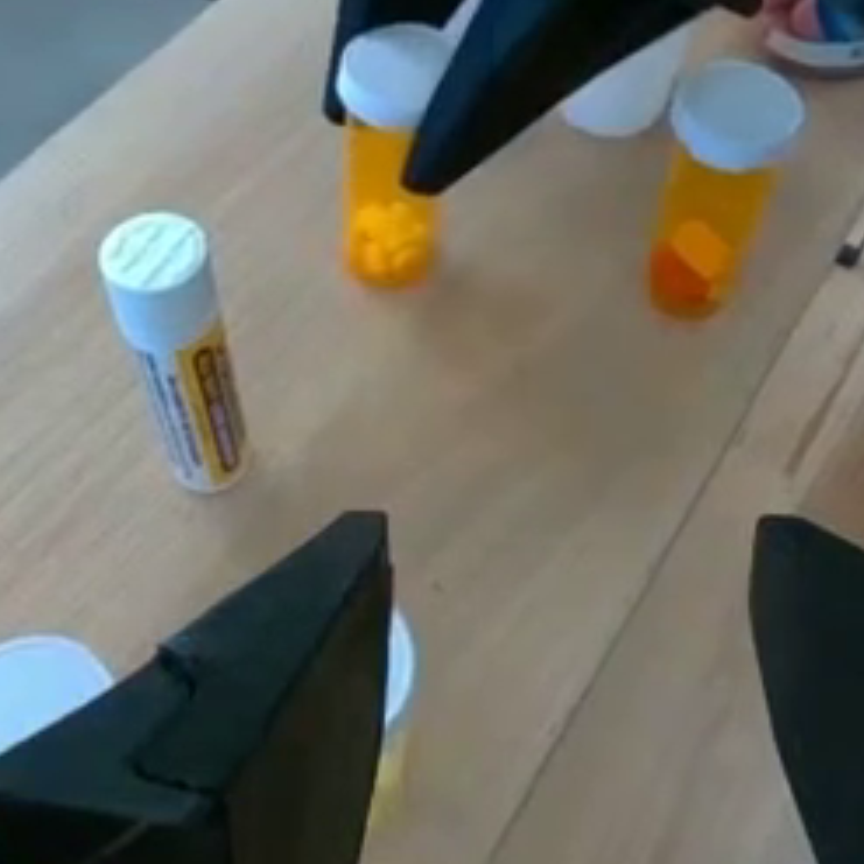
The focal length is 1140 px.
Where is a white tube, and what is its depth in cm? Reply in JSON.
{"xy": [176, 355], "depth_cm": 20.4}
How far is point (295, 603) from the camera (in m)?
0.08
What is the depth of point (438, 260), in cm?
28.8
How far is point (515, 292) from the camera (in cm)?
28.4
